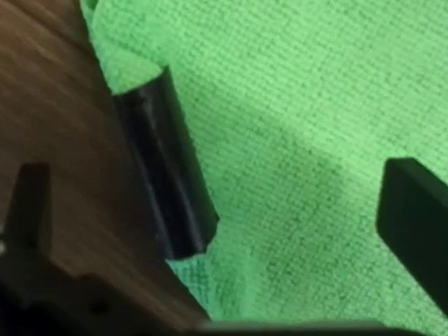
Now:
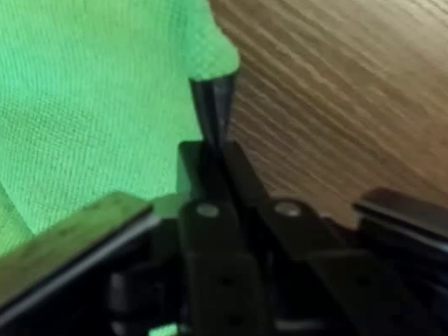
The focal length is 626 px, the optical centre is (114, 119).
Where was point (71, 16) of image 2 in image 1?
out of view
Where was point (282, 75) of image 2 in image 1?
out of view
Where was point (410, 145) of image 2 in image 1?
out of view
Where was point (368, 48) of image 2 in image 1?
out of view
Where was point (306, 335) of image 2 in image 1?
on the gripper
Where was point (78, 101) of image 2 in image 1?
out of view
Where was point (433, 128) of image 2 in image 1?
out of view
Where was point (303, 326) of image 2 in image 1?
on the gripper
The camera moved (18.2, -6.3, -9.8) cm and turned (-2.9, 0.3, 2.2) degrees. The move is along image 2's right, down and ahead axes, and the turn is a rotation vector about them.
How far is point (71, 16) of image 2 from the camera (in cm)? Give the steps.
In image 1: out of view, so can't triangulate
Depth by eye ≈ 23.6 cm
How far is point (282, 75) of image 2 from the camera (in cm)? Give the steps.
In image 1: out of view, so can't triangulate
Depth by eye ≈ 27.3 cm
